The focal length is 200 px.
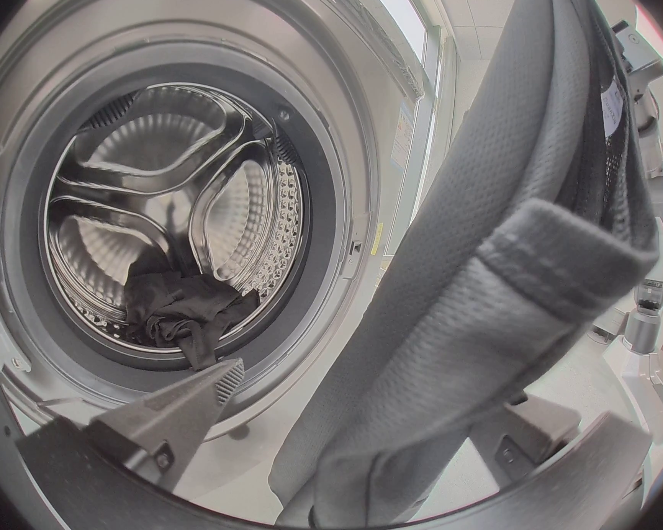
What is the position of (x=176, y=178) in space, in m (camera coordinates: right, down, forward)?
(-0.279, -0.155, 0.283)

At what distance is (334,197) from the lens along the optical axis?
218 mm

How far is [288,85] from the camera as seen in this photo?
4.81 inches

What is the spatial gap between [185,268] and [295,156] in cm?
32.8

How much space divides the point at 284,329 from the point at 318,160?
0.696 feet

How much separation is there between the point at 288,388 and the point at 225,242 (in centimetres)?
34.5

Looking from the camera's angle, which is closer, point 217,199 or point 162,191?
point 162,191

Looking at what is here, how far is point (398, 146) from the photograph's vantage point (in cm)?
27.6

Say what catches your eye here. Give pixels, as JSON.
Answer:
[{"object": "garment", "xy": [485, 273]}]

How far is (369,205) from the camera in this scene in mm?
276

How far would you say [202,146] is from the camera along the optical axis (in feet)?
1.014

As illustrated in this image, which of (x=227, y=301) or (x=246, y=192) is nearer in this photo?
(x=227, y=301)

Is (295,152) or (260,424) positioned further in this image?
(260,424)

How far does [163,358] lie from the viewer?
6.90 inches

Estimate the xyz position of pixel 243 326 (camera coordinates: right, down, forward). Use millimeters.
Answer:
(-129, 91, 273)

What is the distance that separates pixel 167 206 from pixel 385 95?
39.6 cm

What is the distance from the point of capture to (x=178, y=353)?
19.5 cm

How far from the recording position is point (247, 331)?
26.5 cm
